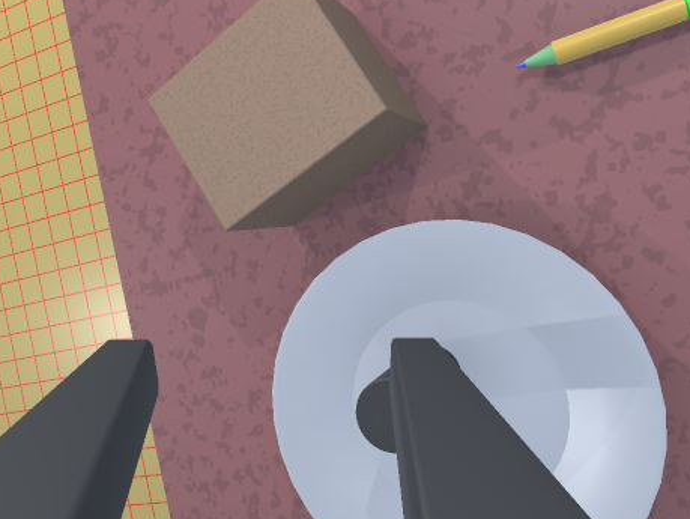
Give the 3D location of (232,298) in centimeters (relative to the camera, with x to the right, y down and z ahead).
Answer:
(-7.7, 2.7, 47.1)

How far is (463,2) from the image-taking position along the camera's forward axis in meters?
0.40

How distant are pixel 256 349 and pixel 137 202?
0.449 feet

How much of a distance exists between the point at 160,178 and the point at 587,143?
0.28 meters

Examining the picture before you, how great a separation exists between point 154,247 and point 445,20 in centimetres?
25.0

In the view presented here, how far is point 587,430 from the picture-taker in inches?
15.38

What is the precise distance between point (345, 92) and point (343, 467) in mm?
237

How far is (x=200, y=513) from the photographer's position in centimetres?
49.3

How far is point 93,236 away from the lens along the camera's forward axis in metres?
1.28

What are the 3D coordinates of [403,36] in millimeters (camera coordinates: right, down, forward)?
(35, -135, 416)

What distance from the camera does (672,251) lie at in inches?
14.77

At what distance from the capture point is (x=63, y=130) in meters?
1.28

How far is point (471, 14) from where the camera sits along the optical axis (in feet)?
1.32

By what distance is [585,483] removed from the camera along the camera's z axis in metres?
0.39
